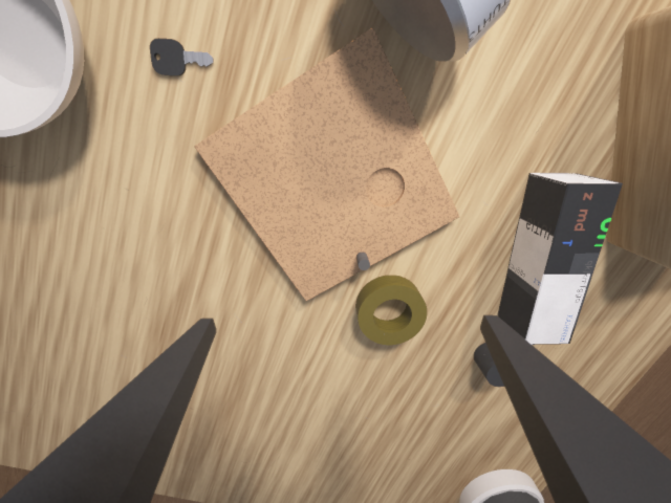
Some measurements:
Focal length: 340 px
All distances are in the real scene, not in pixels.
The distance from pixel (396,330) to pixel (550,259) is 5 inches.
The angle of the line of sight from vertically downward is 22 deg.
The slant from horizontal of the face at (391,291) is 1 deg.
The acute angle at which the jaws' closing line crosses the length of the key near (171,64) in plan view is 4 deg.
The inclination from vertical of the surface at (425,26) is 0 deg.
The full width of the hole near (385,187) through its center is 1 inch.
